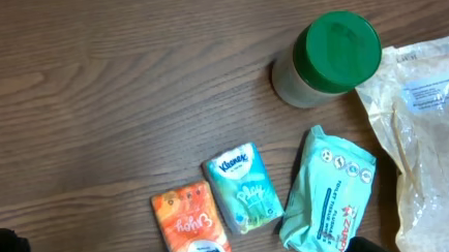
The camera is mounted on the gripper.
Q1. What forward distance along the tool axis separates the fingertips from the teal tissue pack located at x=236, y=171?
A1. 186 millimeters

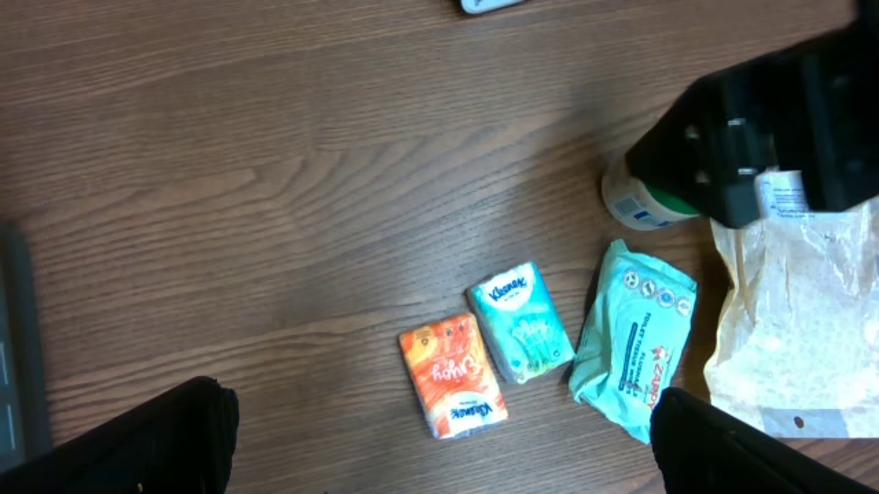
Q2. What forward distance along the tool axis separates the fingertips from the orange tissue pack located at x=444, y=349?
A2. 163 millimeters

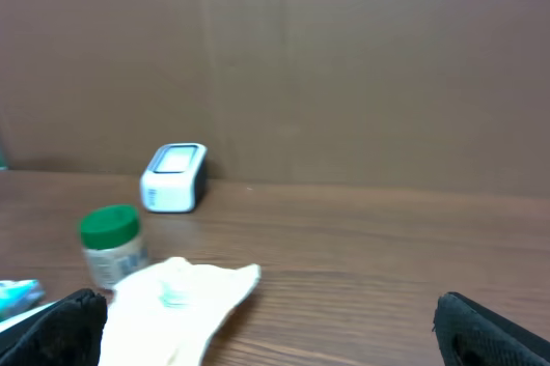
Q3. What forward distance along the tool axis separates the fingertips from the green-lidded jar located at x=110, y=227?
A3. 247 millimeters

